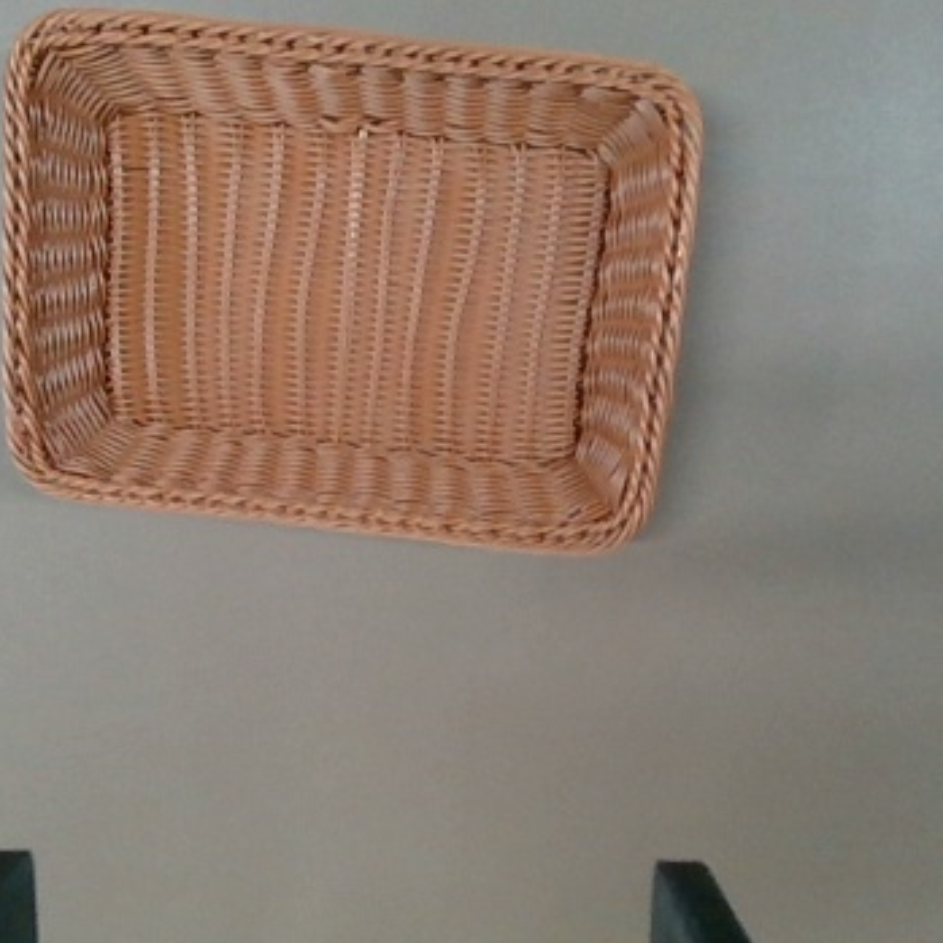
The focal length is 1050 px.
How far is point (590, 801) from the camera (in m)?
0.654
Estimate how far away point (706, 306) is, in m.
0.582
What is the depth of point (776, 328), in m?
0.583
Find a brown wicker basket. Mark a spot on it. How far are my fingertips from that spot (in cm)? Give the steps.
Where the fingertips would meet: pixel (345, 918), depth ≈ 16.4 cm
Brown wicker basket: pixel (339, 279), depth ≈ 58.3 cm
Ahead = object depth - fingertip depth = 58.3 - 16.4 = 41.9 cm
Right of the fingertips ≈ -3.0 cm
Down from the fingertips ≈ -19.7 cm
Straight-line distance = sqrt(ahead^2 + right^2 + down^2) = sqrt(41.9^2 + (-3.0)^2 + (-19.7)^2) = 46.4 cm
